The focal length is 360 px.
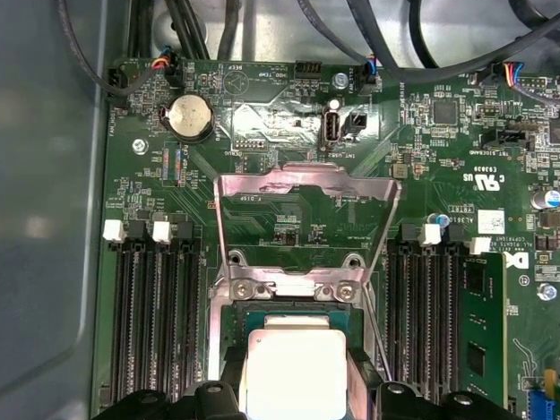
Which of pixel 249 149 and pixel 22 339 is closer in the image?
pixel 22 339

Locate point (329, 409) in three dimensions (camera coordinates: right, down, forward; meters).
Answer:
(0.020, 0.083, 0.146)

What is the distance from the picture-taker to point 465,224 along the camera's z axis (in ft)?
0.558

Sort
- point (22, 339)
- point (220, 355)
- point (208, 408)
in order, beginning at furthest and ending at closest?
1. point (220, 355)
2. point (22, 339)
3. point (208, 408)

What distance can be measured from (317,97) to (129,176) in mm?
97

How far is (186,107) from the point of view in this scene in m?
0.164

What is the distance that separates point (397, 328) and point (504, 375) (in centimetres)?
4.4

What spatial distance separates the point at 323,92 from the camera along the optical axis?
17.3cm

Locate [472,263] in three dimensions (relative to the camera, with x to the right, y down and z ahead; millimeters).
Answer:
(83, 23, 154)

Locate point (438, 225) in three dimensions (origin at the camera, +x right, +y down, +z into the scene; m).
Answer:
(0.067, 0.006, 0.151)

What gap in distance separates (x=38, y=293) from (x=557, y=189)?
230 millimetres

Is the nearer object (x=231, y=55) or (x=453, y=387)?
(x=453, y=387)

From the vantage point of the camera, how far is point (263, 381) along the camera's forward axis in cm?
14.6

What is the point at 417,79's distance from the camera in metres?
0.165

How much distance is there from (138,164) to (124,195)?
0.053 feet

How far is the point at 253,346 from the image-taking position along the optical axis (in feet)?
0.488

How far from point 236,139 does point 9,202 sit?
9.3cm

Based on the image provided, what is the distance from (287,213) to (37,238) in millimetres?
100

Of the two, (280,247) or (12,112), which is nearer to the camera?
(12,112)

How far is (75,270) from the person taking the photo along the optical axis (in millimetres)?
148

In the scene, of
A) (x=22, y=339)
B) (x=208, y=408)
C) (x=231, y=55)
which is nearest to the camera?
(x=208, y=408)

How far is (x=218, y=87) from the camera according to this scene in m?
0.171

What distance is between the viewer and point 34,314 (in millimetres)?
122
